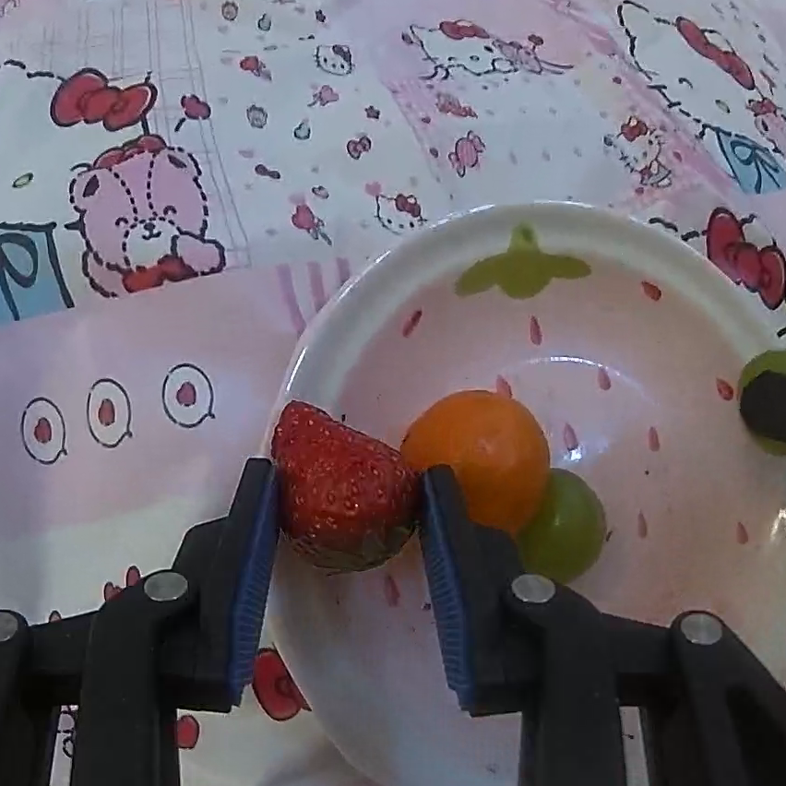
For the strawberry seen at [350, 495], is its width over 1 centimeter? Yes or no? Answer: yes
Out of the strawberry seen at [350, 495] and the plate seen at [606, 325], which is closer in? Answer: strawberry
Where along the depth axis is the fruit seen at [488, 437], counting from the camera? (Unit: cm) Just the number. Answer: 13.2
